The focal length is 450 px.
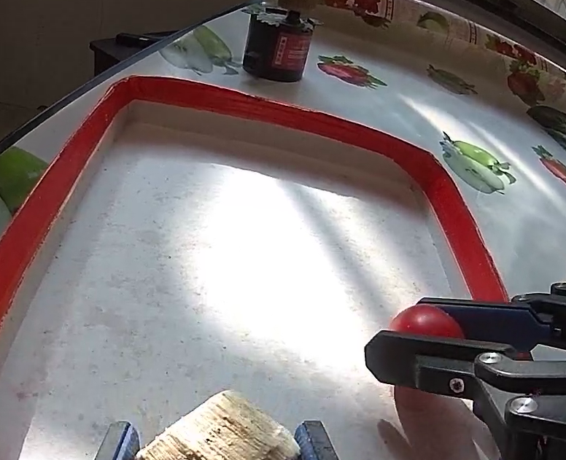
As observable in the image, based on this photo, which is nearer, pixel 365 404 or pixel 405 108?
pixel 365 404

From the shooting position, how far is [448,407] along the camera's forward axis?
0.167 metres

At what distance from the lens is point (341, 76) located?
0.451 m

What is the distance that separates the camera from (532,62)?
56.2 centimetres

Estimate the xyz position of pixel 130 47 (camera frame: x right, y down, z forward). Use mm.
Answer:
(-406, -540, 1163)

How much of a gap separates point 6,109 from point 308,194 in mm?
1967

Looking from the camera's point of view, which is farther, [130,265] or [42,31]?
[42,31]

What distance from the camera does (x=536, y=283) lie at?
0.267m

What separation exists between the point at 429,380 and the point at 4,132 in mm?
1898

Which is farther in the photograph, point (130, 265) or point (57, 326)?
point (130, 265)

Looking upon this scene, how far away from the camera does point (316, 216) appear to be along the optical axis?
238 millimetres

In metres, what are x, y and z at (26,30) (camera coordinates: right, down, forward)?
(-0.968, -0.859, 1.476)

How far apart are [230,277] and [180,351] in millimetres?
44

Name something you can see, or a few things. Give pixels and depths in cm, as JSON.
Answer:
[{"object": "fruit-printed cloth", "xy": [384, 80], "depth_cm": 47.9}, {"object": "shallow tray", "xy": [92, 146], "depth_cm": 20.6}]

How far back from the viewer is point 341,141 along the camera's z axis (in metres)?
0.285

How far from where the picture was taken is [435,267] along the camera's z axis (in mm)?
239

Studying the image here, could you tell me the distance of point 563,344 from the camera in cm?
14.7

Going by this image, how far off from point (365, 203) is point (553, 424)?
195mm
